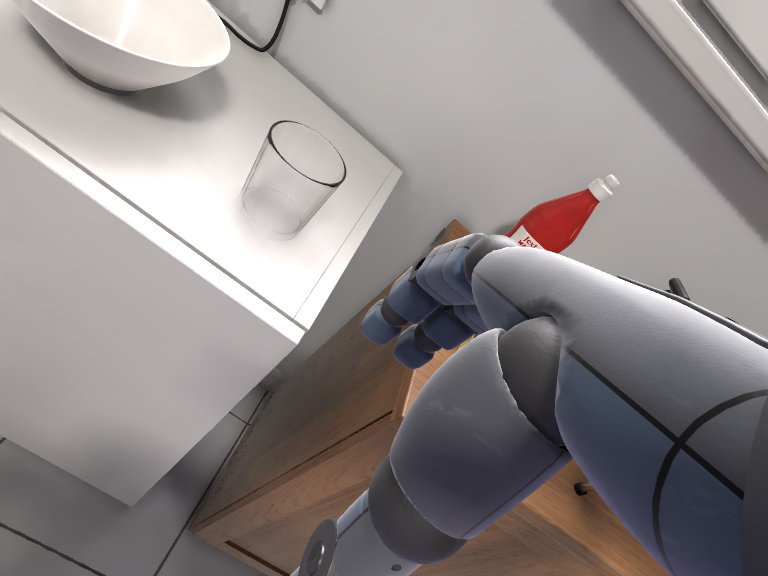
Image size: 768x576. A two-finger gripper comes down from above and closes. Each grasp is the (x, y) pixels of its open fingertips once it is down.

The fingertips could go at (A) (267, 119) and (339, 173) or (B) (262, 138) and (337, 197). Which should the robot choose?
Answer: B

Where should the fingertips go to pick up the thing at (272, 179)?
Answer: [[253, 145], [334, 201]]

